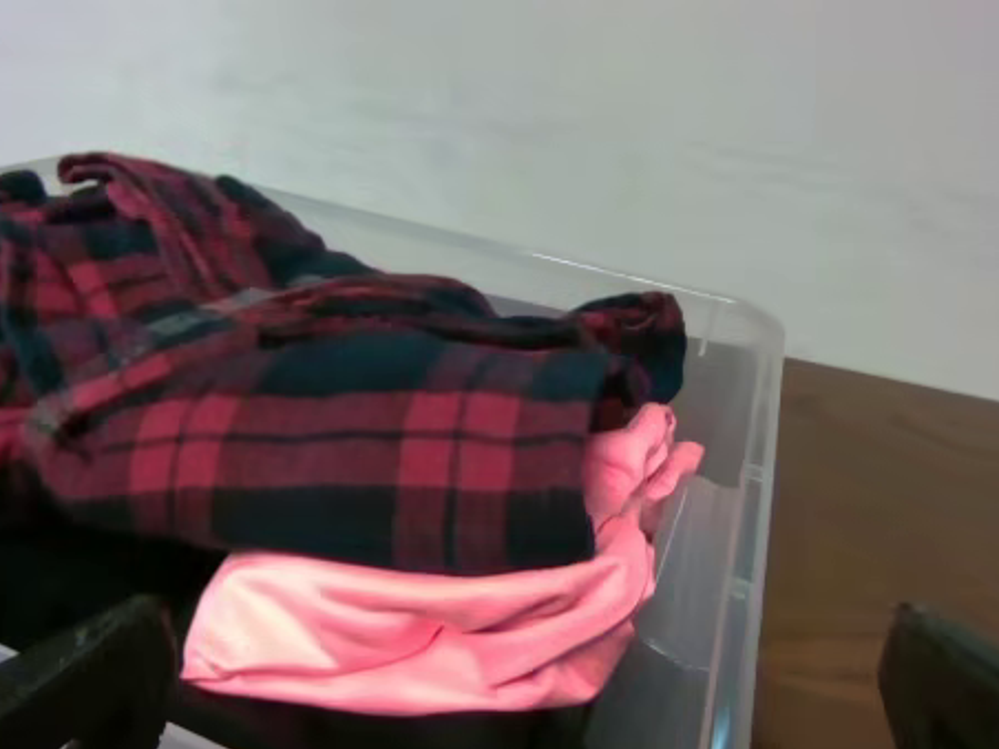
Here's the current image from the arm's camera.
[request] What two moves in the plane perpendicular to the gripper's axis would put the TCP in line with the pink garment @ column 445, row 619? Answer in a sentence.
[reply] Move the gripper 2.1 centimetres to the left and 5.5 centimetres down.
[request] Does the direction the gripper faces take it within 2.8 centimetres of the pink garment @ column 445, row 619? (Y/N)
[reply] N.
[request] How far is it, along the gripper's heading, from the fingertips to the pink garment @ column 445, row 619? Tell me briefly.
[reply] 6.9 centimetres along the approach axis.
